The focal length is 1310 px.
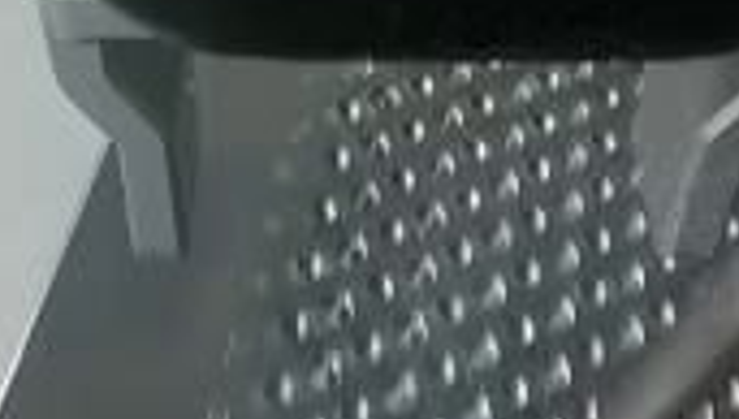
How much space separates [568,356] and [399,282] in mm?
49

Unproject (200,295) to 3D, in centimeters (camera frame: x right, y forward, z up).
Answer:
(-4.3, 33.7, -2.2)

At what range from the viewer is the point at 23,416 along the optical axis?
30.5 cm

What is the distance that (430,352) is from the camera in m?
0.346

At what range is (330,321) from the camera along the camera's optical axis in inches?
13.52

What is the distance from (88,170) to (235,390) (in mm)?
77

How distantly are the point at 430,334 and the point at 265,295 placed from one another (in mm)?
45

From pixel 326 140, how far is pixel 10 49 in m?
0.095

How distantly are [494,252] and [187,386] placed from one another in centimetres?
9.9

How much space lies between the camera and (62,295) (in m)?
0.327

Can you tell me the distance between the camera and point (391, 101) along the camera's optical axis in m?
0.398

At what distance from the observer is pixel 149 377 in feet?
1.048

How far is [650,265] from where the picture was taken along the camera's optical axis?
1.260 ft

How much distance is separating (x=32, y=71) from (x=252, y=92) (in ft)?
0.209

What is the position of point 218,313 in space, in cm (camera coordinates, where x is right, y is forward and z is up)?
(-3.9, 33.6, -2.7)

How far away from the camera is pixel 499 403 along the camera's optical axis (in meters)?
0.342

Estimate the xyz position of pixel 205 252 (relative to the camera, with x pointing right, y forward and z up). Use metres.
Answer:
(-0.043, 0.345, -0.011)

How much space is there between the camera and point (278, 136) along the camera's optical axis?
0.376 meters
